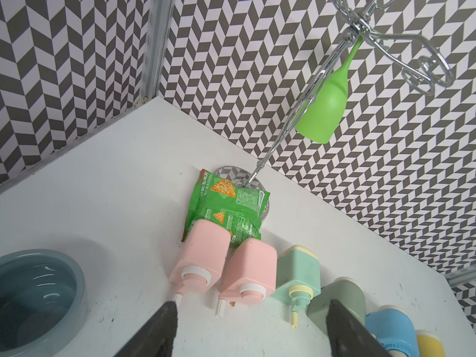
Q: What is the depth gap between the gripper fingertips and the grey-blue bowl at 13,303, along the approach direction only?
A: Roughly 6.0 centimetres
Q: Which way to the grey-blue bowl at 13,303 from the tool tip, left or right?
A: Left
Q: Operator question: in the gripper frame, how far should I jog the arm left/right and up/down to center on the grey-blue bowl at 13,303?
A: Left: 21.2 centimetres, down: 8.0 centimetres
